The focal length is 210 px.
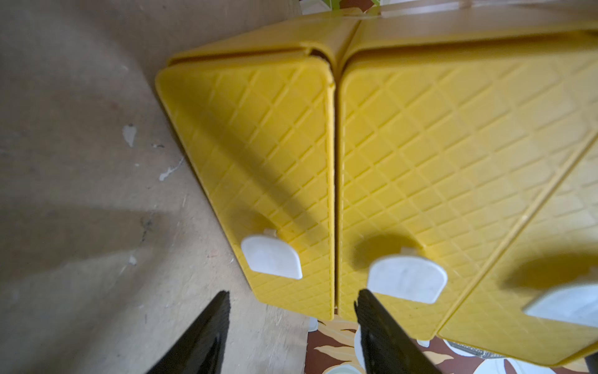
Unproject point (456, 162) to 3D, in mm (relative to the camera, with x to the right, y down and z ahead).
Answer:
(56, -7, 74)

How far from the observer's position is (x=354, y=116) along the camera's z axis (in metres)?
0.07

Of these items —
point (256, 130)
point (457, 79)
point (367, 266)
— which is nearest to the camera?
point (457, 79)

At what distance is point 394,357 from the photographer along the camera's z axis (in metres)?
0.06

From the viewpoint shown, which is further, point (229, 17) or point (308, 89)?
point (229, 17)

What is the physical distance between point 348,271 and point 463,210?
69 mm

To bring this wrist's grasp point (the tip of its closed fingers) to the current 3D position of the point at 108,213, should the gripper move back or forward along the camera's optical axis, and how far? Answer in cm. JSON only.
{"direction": "back", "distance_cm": 1.9}

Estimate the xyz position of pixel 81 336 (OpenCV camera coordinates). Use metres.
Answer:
(-0.073, 0.049, 0.071)

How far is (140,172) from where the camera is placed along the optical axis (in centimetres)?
8.6

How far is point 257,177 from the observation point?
98mm

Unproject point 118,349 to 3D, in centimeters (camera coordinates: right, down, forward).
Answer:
(-7.1, 6.1, 8.3)

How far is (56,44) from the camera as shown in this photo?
0.06 m

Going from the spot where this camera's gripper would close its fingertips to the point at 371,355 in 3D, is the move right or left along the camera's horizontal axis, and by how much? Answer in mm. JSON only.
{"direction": "right", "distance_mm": 29}

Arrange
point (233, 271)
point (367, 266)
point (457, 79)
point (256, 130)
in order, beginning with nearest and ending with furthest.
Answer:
point (457, 79)
point (256, 130)
point (367, 266)
point (233, 271)

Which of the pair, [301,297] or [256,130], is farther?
[301,297]

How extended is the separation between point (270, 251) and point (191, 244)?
4.4cm

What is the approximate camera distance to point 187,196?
0.11 meters

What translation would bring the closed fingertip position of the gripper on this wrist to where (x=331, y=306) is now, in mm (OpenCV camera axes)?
(26, 33, 57)

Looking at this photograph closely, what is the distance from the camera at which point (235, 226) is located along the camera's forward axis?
0.13 metres

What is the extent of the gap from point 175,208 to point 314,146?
75 mm

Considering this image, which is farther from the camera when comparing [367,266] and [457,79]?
[367,266]

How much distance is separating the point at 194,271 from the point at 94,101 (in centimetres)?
8.9

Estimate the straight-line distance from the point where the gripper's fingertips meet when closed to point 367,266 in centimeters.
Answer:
4.8

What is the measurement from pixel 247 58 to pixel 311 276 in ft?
0.39

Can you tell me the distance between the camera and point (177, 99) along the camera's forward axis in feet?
0.28

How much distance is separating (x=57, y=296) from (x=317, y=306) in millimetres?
142

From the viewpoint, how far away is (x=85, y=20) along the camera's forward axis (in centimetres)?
6.6
